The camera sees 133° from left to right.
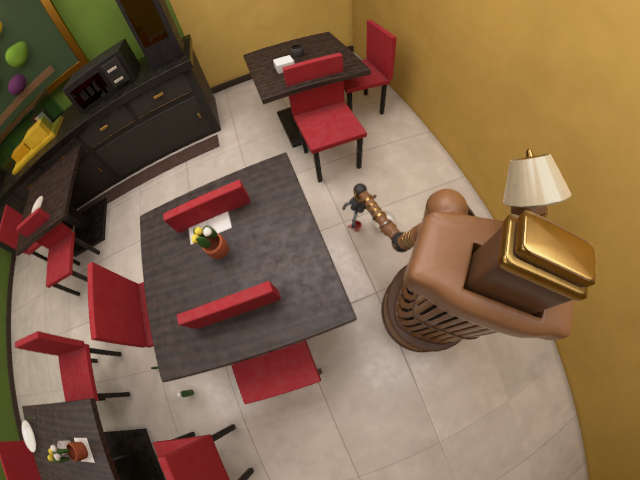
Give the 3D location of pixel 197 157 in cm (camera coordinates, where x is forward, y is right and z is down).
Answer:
(257.0, -126.5, -85.2)

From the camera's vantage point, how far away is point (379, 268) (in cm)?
195.2

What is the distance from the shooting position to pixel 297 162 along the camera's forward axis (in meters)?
2.400

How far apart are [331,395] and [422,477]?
3.059ft

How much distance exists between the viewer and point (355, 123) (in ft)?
6.371

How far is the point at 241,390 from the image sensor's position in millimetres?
1284

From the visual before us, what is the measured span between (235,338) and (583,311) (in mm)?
2147

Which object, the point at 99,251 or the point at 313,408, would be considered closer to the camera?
the point at 313,408

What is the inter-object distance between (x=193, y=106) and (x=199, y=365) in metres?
2.313

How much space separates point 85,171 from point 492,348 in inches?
164.46

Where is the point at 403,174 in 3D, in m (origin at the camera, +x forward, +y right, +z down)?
(2.255, 0.719, -0.564)

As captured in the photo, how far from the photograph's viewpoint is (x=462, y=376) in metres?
1.578

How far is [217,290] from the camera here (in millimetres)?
1207

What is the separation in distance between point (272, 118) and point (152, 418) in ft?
9.957

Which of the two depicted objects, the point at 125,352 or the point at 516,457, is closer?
the point at 516,457

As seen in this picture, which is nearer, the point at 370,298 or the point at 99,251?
the point at 370,298

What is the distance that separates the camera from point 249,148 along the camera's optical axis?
253.2 cm

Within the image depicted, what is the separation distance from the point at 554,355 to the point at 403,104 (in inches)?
110.40

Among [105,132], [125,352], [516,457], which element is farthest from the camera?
[105,132]

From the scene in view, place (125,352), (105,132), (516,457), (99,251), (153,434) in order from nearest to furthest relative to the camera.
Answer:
(516,457) < (153,434) < (125,352) < (105,132) < (99,251)

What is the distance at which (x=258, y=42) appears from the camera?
2.639m

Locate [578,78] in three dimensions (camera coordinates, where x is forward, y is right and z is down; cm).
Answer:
(77.3, 130.6, -81.6)

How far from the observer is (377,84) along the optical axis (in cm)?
216.3
